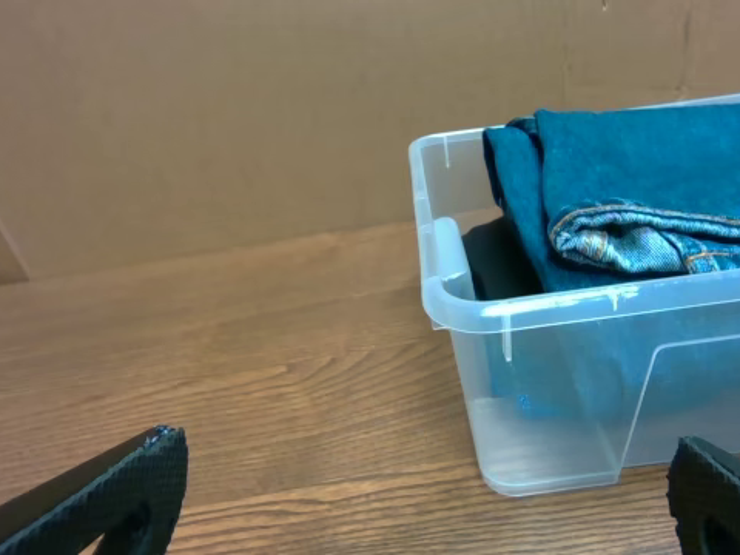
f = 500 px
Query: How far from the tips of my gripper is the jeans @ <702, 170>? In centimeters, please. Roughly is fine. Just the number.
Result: 27
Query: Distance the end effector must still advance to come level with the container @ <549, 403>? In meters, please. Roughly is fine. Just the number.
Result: 0.11
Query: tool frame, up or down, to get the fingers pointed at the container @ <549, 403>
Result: down
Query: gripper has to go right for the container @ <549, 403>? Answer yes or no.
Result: yes
